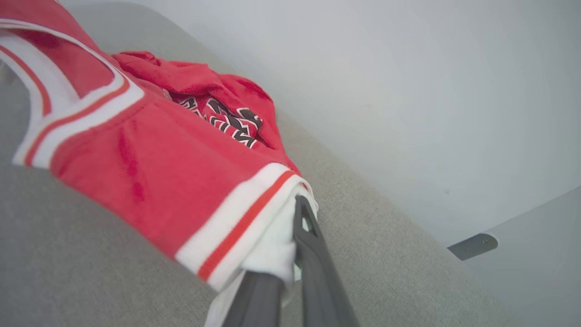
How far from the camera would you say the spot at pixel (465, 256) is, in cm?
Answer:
45.6 cm
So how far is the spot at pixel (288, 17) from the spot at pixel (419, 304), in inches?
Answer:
22.1 in
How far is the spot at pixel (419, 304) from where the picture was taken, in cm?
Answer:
23.5 cm
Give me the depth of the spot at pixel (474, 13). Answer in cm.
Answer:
28.2 cm
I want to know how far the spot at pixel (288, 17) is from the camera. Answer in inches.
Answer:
18.8 in
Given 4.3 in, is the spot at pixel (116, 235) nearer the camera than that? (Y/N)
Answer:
N
